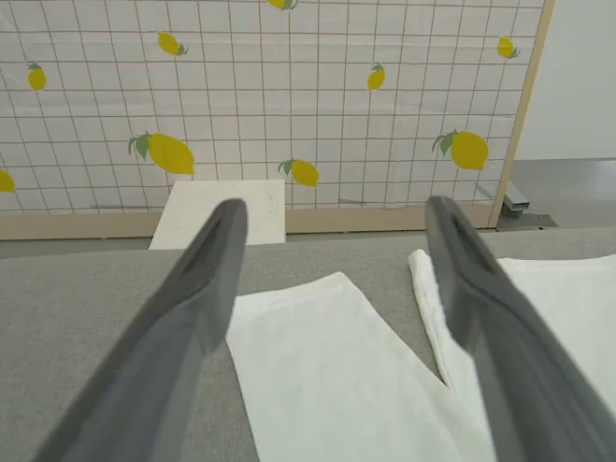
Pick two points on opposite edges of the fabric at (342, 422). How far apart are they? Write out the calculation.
Real span: about 12.6 cm
Endpoints: (255, 446), (450, 393)
Span in the image = sqrt((450 - 255)^2 + (446 - 393)^2) = 202 px
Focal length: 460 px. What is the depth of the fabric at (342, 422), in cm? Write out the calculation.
Depth = focal length * real span / span in the image = 460 * 12.6 / 202 = 28.7 cm
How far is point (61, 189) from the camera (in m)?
0.931
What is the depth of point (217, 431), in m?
0.276
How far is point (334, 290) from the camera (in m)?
0.381
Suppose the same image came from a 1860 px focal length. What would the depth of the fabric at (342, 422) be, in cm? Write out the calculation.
Depth = focal length * real span / span in the image = 1860 * 12.6 / 202 = 116.0 cm
